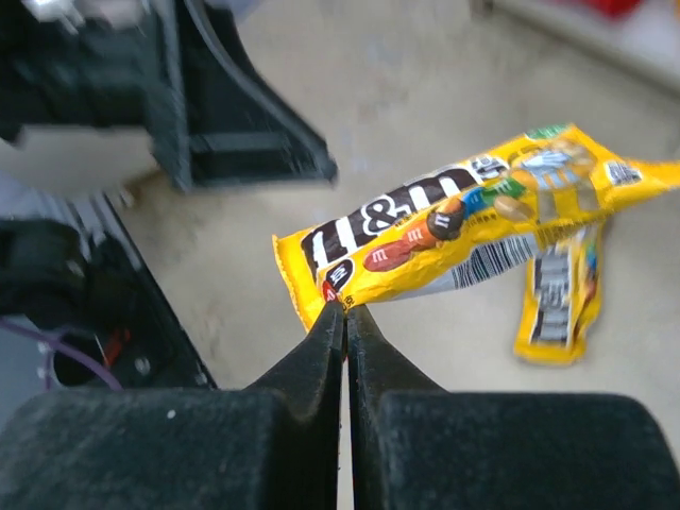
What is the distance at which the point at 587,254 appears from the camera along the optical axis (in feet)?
1.096

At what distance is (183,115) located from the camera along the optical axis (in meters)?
0.218

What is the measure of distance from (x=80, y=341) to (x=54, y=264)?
12.6 cm

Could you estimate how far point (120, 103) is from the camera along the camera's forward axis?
25.7cm

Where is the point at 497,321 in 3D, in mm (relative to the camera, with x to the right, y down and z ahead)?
(126, 53, 365)

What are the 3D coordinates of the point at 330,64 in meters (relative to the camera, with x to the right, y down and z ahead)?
(-0.010, -0.224, 0.545)

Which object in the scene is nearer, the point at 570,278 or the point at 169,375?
the point at 570,278

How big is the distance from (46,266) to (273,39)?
390 millimetres

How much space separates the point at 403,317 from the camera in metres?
0.396

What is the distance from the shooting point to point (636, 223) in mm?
352

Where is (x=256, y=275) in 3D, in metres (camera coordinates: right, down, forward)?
(-0.084, 0.021, 0.470)

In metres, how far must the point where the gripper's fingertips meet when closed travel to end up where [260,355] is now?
0.306

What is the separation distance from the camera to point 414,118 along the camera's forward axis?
47.0cm

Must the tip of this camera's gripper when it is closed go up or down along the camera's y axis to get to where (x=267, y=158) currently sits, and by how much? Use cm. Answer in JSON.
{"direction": "up", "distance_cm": 6.8}

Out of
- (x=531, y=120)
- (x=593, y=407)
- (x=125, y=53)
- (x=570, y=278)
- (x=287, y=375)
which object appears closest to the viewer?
(x=593, y=407)

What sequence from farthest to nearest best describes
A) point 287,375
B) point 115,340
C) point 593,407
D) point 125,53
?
point 115,340 → point 125,53 → point 287,375 → point 593,407

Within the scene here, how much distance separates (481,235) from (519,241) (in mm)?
14

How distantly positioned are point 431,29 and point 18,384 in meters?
0.620

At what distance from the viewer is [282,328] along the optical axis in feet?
1.433

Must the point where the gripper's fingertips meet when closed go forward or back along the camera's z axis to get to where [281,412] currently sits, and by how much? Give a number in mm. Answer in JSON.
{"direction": "back", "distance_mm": 113}

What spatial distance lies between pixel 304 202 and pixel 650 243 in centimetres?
31.1

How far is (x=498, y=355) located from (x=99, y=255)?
464mm

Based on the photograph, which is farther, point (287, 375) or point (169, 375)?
point (169, 375)

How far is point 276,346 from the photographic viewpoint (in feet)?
1.416

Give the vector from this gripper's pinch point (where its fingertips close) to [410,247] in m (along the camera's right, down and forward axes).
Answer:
(0.021, -0.020, -0.002)

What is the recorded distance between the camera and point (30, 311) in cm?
40.0

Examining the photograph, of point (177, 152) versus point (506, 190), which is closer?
point (506, 190)
